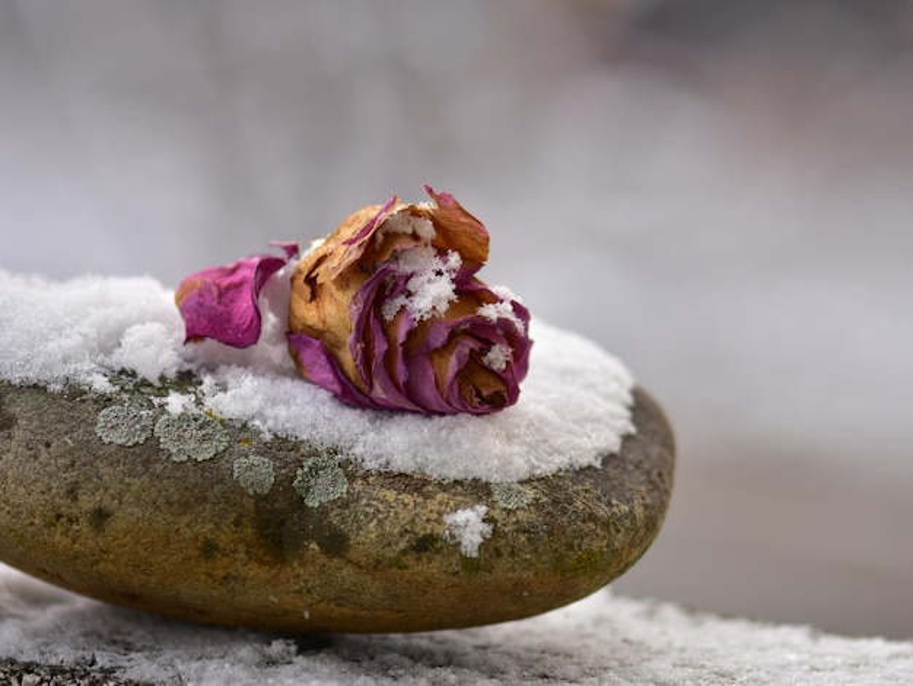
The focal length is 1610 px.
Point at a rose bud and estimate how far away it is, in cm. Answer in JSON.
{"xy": [382, 310], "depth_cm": 26.9}
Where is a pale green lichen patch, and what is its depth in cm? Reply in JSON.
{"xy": [191, 437], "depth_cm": 26.1}
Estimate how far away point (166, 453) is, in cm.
25.8
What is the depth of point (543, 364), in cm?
30.9
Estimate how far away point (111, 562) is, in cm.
25.9
